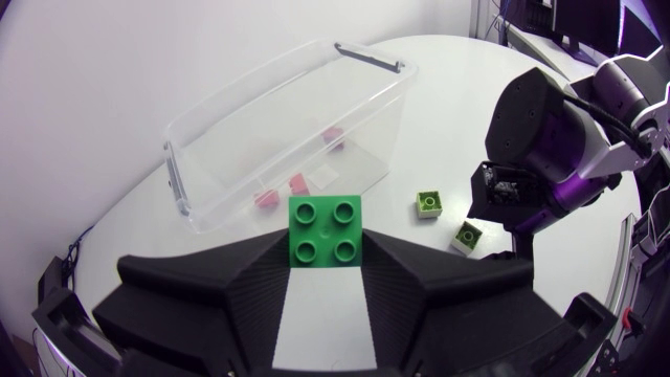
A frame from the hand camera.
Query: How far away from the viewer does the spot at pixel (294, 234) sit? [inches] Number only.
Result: 4.0
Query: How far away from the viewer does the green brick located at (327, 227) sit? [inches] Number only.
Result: 4.0
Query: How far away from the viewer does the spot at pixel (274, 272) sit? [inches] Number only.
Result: 2.9
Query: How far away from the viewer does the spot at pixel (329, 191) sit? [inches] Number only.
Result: 10.8
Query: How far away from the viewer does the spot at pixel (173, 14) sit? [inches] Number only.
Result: 13.2
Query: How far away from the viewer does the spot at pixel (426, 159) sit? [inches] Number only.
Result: 14.5
